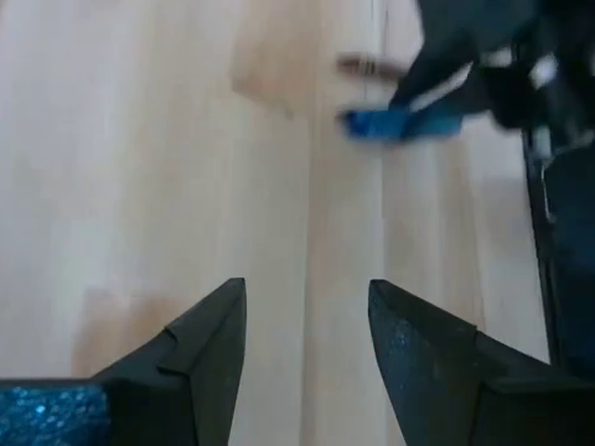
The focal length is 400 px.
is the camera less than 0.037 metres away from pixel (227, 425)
No.
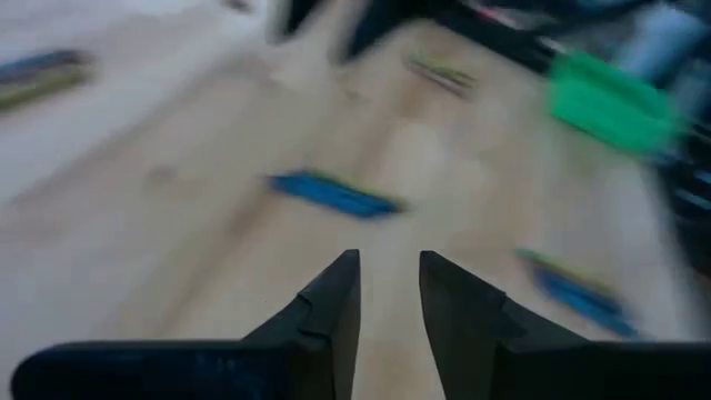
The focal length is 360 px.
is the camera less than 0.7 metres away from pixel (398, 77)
Yes.
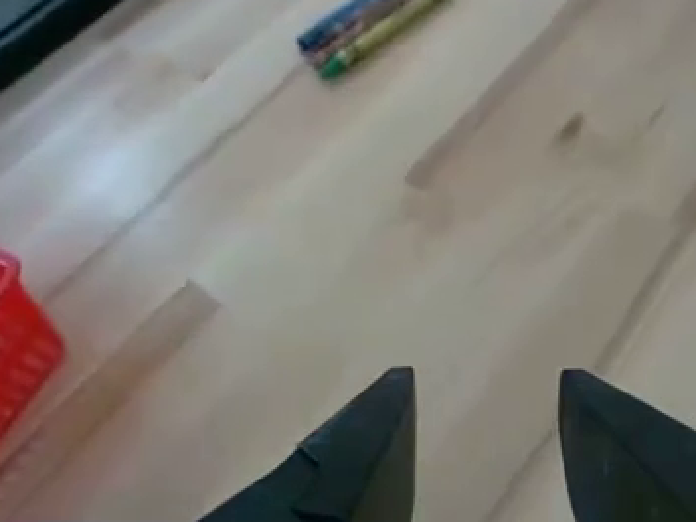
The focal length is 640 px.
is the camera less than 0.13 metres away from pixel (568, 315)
No.
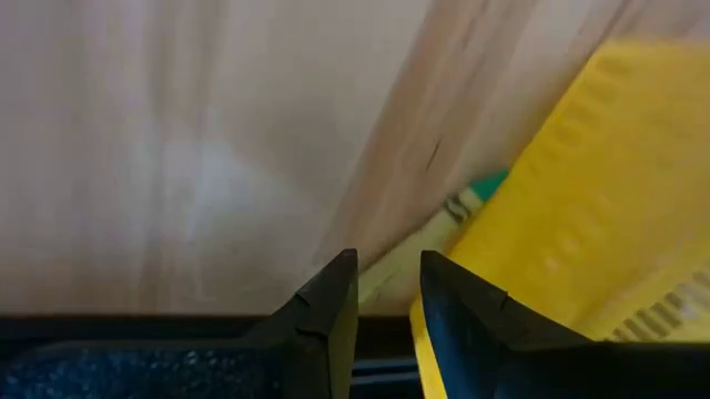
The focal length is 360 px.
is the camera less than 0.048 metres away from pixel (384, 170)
No.
